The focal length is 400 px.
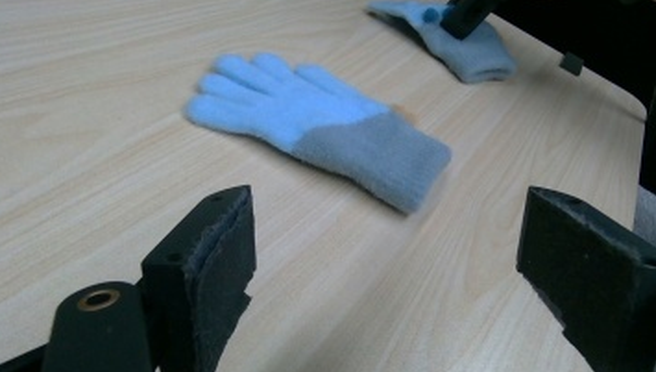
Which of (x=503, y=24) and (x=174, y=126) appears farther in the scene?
(x=503, y=24)

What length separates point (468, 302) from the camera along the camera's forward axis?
0.168 meters

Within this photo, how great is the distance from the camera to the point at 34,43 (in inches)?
8.10

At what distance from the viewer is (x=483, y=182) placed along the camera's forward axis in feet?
0.743

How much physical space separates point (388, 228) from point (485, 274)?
49 millimetres

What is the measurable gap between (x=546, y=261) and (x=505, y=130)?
20.7 cm

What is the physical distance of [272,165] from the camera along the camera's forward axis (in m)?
0.192

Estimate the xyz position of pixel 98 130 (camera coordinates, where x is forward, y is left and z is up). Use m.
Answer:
(0.180, 0.099, 0.024)

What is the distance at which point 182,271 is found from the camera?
0.066 metres

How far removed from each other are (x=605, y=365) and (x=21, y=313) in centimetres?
15.3

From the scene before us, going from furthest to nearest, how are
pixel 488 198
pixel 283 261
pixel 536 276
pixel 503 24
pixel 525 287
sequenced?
pixel 503 24
pixel 488 198
pixel 525 287
pixel 283 261
pixel 536 276

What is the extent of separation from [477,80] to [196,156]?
0.225m

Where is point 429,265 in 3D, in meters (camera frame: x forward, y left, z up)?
(0.176, -0.045, -0.035)

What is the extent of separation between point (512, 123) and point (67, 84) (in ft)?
0.881

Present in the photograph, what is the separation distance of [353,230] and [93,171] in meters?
0.109

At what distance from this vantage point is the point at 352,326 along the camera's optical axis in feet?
0.487

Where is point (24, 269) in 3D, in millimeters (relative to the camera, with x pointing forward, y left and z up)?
(134, 97, -27)

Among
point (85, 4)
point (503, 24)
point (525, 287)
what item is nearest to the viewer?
point (525, 287)

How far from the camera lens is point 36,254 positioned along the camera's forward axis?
0.454ft

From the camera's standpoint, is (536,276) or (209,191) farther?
(209,191)

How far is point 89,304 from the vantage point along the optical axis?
0.217 ft

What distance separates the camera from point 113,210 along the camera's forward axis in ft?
0.512

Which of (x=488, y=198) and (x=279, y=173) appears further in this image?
(x=488, y=198)
